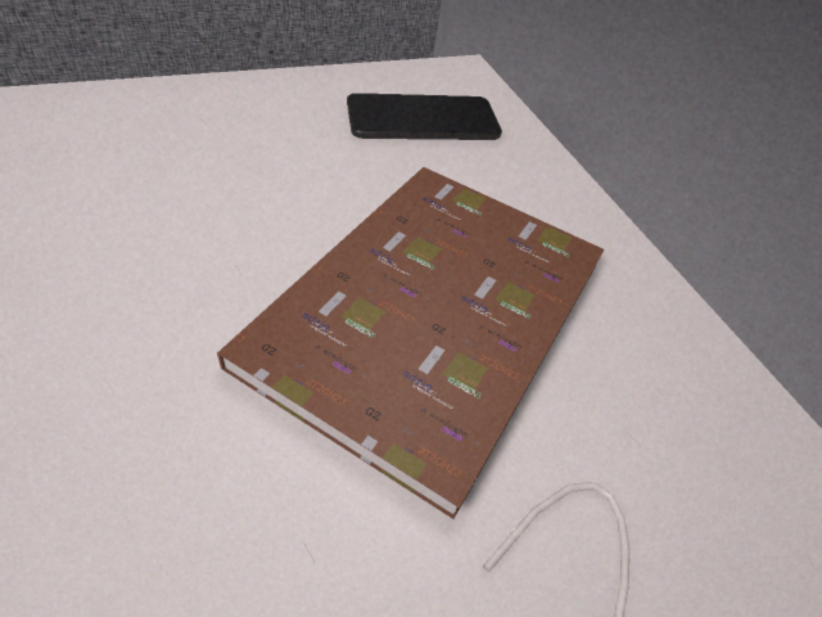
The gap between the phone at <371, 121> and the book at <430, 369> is 6.7 cm.
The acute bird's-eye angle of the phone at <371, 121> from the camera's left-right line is 9°.
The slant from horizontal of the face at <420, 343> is 0°.
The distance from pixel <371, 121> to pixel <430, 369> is 29.2 cm.
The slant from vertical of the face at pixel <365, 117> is 90°.
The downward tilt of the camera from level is 49°.
